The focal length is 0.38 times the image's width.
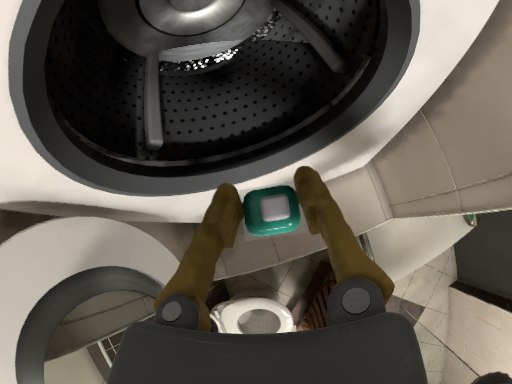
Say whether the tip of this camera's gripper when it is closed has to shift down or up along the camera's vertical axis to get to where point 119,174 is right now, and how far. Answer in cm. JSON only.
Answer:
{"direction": "up", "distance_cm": 2.2}

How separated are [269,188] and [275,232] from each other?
1.20 inches

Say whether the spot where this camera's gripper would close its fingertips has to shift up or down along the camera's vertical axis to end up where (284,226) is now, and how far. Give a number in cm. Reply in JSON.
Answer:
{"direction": "down", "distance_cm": 2.2}

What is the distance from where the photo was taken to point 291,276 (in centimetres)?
134.6

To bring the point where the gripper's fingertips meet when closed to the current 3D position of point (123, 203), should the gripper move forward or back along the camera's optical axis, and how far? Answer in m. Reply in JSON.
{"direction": "forward", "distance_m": 0.101}

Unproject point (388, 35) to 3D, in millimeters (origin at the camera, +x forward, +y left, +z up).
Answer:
(103, -118, 139)

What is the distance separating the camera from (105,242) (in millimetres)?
202

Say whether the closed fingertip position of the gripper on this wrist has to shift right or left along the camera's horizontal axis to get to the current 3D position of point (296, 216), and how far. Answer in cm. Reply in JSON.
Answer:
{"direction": "right", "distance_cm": 1.8}

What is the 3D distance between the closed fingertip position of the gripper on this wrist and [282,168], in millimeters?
207

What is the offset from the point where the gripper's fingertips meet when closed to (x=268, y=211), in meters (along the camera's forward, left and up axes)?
(-0.011, 0.000, -0.012)

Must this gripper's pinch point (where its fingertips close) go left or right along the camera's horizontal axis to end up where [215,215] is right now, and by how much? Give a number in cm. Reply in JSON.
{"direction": "left", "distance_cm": 3.2}

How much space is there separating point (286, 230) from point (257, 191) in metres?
0.03

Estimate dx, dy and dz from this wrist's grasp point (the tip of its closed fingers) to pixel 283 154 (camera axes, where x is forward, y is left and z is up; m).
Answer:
(0.176, -0.037, 0.063)

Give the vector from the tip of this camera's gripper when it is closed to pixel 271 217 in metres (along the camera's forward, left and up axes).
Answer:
(-0.011, -0.002, -0.015)

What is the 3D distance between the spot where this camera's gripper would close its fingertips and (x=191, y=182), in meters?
0.19

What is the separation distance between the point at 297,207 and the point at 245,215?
3.6 centimetres

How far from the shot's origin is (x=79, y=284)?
0.15m

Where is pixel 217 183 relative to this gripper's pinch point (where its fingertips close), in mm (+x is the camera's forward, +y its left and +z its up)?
(172, 70, 15)

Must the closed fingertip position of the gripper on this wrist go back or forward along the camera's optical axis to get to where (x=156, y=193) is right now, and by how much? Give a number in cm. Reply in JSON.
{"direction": "forward", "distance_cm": 10.9}

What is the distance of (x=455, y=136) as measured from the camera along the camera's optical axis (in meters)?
0.20
